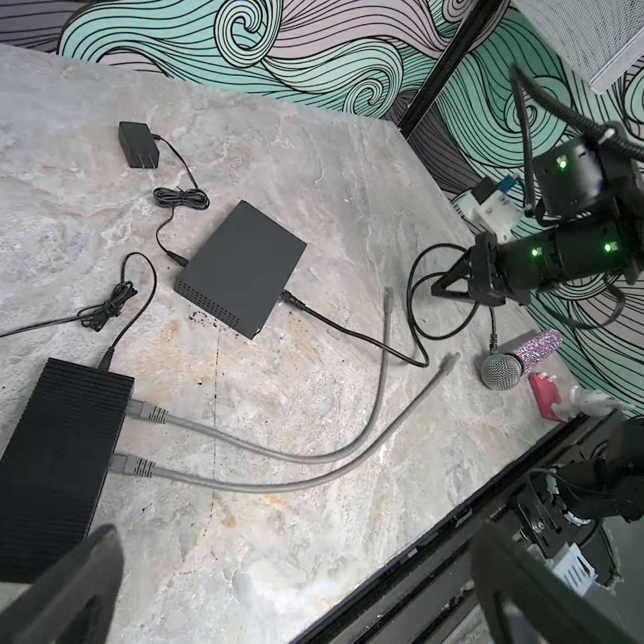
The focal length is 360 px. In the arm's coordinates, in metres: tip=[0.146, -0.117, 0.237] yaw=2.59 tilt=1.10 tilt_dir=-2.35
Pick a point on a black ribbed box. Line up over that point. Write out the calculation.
Black ribbed box: pixel (56, 463)
Where the gripper would land: (166, 572)
Offset right in the picture ≈ -0.090 m
Offset up in the picture ≈ 0.061 m
Picture right, in the arm's axes = (cos(yaw), sin(yaw)) = (cos(2.59), sin(2.59)) = (-0.852, 0.524)
Picture up, in the arm's axes = (-sin(yaw), cos(yaw)) = (-0.524, -0.852)
Move = offset right × picture right + offset up × picture up = -0.090 × (-0.852, 0.524) + 0.061 × (-0.524, -0.852) = (0.045, -0.099) m
New position = tip + move = (0.146, -0.117) + (0.045, -0.099) = (0.191, -0.216) m
Distance to move = √(0.045² + (-0.099)²) = 0.109 m
Already lined up (within 0.02 m)? 0.109 ≥ 0.02, so no
